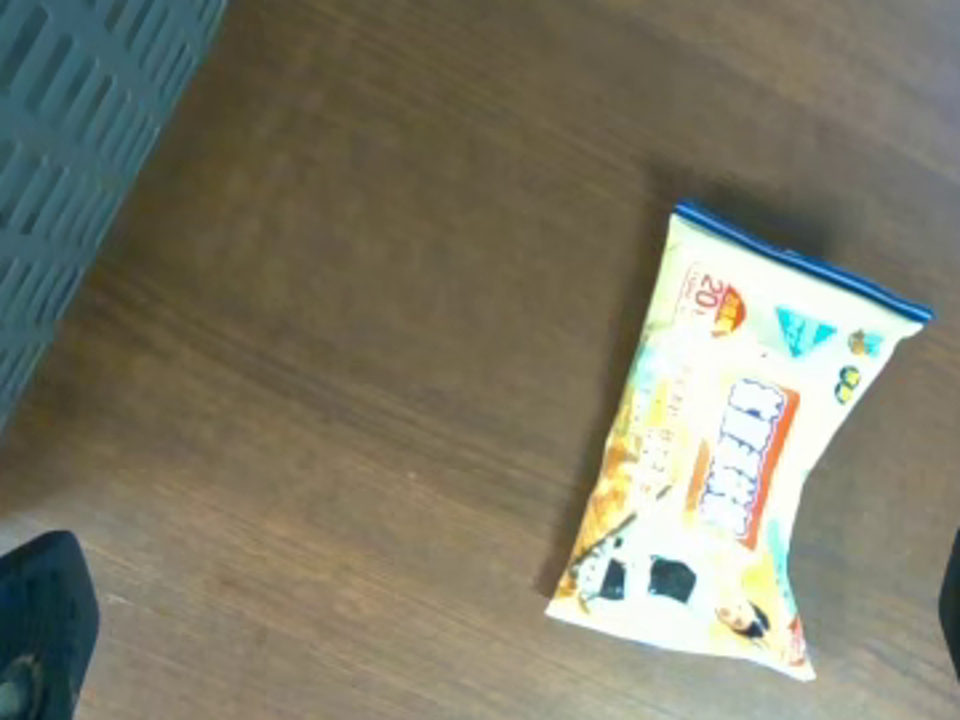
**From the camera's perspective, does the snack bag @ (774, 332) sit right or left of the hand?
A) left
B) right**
B

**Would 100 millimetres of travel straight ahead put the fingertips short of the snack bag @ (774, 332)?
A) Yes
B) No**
A

